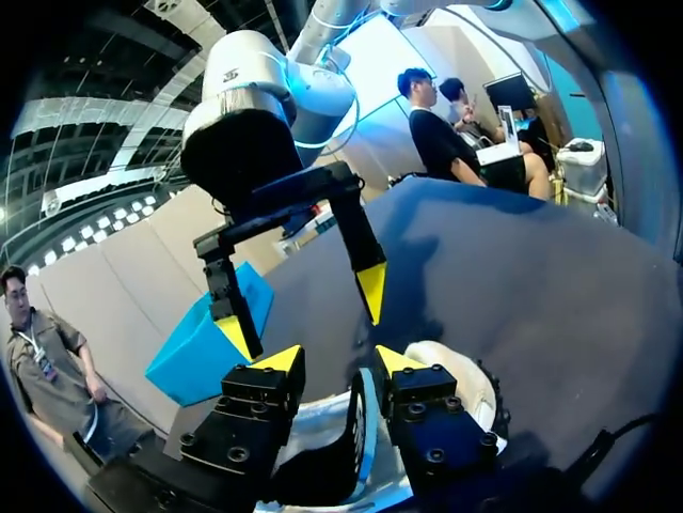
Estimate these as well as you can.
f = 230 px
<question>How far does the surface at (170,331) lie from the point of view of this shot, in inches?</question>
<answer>61 in.</answer>
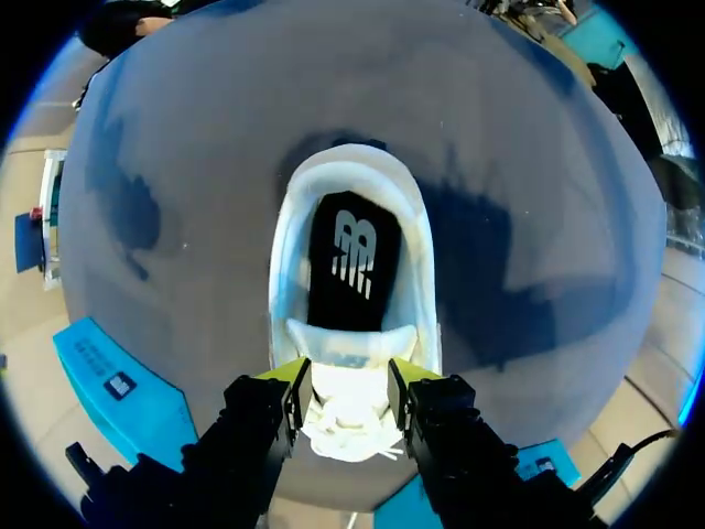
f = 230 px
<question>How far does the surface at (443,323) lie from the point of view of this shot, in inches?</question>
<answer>8 in.</answer>
